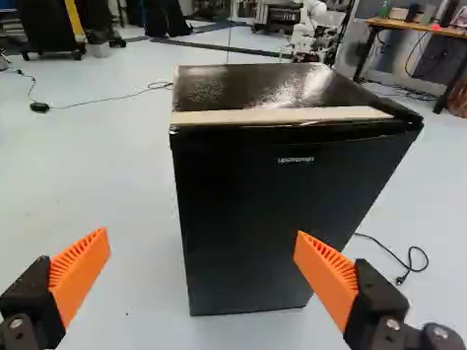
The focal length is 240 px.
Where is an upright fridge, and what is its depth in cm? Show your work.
Pixel: (279, 208)
Edge pixels: (176, 191), (385, 184)
Apparent size = √((385 − 176)² + (191 − 184)²) = 209 px
Actual size ≈ 46.0 cm
Depth = focal length × actual size / apparent size = 240 × 46.0 / 209 = 52.8 cm
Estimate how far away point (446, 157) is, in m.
1.79
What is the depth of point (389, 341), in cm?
9.6
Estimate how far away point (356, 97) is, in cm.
53.0
